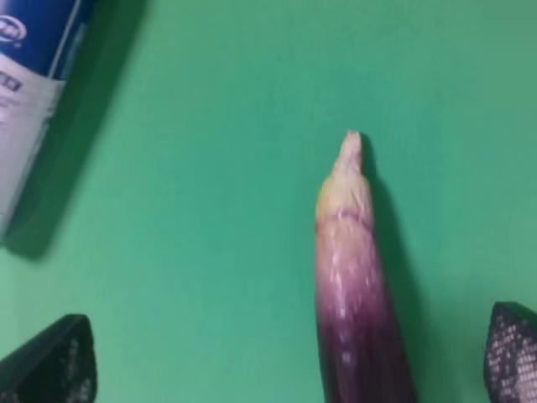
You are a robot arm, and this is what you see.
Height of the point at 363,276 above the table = 33mm
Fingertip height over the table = 128mm
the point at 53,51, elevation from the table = 35mm
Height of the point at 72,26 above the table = 30mm
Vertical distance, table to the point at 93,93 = 0mm
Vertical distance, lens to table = 243mm
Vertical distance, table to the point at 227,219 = 0mm
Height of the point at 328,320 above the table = 32mm
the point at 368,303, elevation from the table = 34mm
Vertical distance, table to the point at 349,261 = 32mm
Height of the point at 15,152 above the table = 33mm
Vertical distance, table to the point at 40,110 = 29mm
